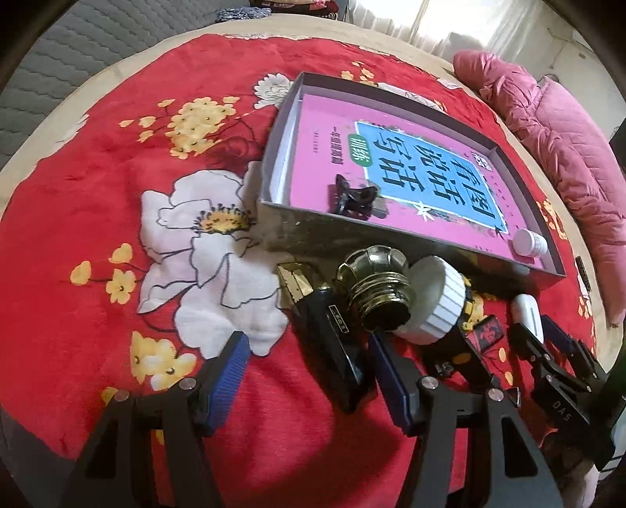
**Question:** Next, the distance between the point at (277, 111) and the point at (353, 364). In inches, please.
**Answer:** The Euclidean distance from the point at (277, 111) to the point at (353, 364) measures 9.0 inches.

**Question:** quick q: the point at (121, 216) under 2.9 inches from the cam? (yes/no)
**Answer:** No.

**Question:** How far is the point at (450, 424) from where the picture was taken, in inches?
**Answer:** The camera sees the point at (450, 424) at a depth of 2.0 inches.

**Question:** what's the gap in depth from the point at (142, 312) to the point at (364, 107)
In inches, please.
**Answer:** Compared with the point at (142, 312), the point at (364, 107) is farther from the lens by 5.2 inches.

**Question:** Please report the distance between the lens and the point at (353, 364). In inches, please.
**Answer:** Measured from the camera, the point at (353, 364) is 4.1 inches away.

